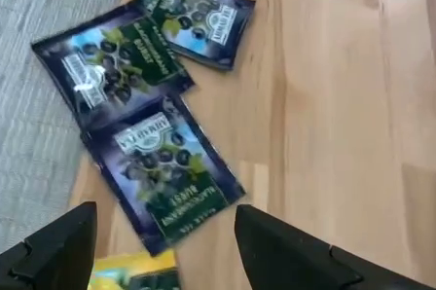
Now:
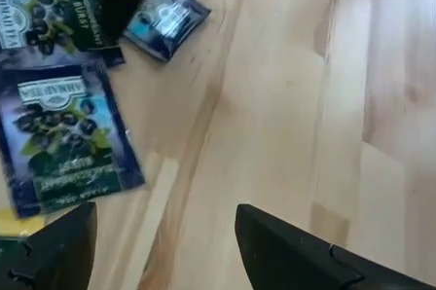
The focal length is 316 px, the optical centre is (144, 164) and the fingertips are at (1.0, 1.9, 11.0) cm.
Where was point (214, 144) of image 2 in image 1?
[294, 136]
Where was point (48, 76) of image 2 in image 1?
[135, 121]
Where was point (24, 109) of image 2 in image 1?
[127, 158]
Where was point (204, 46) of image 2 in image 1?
[259, 39]
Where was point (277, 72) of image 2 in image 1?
[334, 41]
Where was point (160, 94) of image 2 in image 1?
[233, 104]
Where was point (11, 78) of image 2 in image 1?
[106, 133]
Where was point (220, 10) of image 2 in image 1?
out of view
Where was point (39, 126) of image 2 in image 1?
[144, 170]
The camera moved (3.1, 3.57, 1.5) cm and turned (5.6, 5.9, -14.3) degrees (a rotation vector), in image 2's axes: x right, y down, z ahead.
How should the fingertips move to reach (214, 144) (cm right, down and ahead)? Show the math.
In image 1: (294, 136)
Lens distortion: small
With the camera's turn undone = (294, 136) rotated by (-5.6, -5.9, 14.3) degrees = (255, 200)
Parallax in y = 200 - 144 = 56 px
Pixels from centre = 200 - 164 = 36 px
Depth = (focal length × move down - pixels from centre × move ahead) / parallax = (316 × 3.57 - 36 × 1.5) / 56 = (1128.12 - 54) / 56 = 1074.12 / 56 = 19.2 cm
Right of the camera = (x - centre x) × depth / focal length = (214 - 144) × 19.2 / 316 = 4.3 cm
Down from the camera = (y - centre y) × depth / focal length = (144 - 164) × 19.2 / 316 = -1.2 cm
Offset = (right, down, depth) - fingertips = (4.3, -1.2, 19.2) - (1.0, 1.9, 11.0) = (3.3, -3.1, 8.2) cm
Would the fingertips close on that exact spot? no
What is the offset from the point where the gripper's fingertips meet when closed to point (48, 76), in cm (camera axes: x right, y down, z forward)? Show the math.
In image 1: (135, 121)
Lens distortion: small
With the camera's turn undone = (135, 121) rotated by (-5.6, -5.9, 14.3) degrees = (110, 147)
Parallax in y = 147 - 76 = 71 px
Pixels from centre = 147 - 164 = -17 px
Depth = (focal length × move down - pixels from centre × move ahead) / parallax = (316 × 3.57 - (-17) × 1.5) / 71 = (1128.12 - (-25.5)) / 71 = 1153.62 / 71 = 16.2 cm
Right of the camera = (x - centre x) × depth / focal length = (48 - 144) × 16.2 / 316 = -4.9 cm
Down from the camera = (y - centre y) × depth / focal length = (76 - 164) × 16.2 / 316 = -4.5 cm
Offset = (right, down, depth) - fingertips = (-4.9, -4.5, 16.2) - (1.0, 1.9, 11.0) = (-5.9, -6.4, 5.2) cm
Would the fingertips close on that exact spot? no
